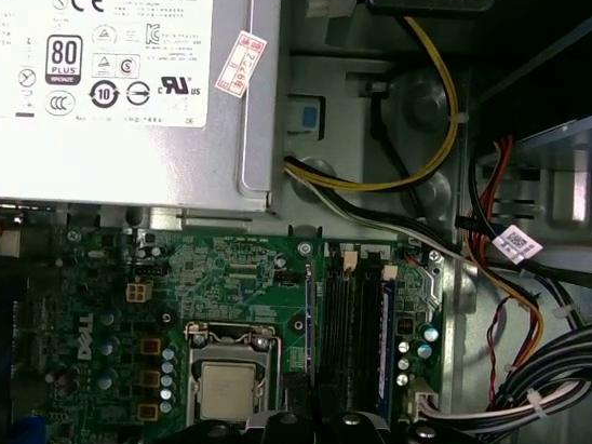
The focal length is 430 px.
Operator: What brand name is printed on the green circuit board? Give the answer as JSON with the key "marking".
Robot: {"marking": "DELL"}
Operator: How far into the scene is the big white rating label at x=70, y=55, counting from the camera?
Robot: approximately 4.0 inches
Operator: The white tag at x=516, y=245 and the red-and-white sticker at x=242, y=63: which of them is farther from the lens?
Robot: the white tag
Operator: How far apart, point to point, are pixel x=223, y=200 and pixel x=139, y=357?
Robot: approximately 6.9 inches
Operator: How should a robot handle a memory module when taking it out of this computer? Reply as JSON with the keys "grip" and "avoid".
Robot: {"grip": "hold it gently by its edges and lift it straight up after opening the latches", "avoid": "touching the metal contacts or bending the board"}
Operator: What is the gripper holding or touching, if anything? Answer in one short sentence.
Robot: It seems to be at the end of a thin board seen edge-on near the memory slots, though a firm grip can't be confirmed.
Operator: i need the depth for pixel x=223, y=200
Robot: approximately 3.9 inches
